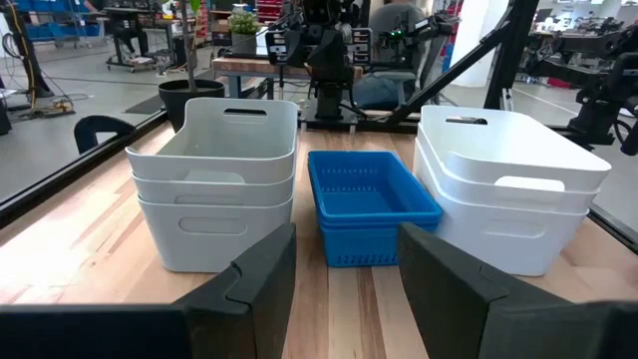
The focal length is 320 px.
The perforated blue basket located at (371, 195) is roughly 12.1 cm across.
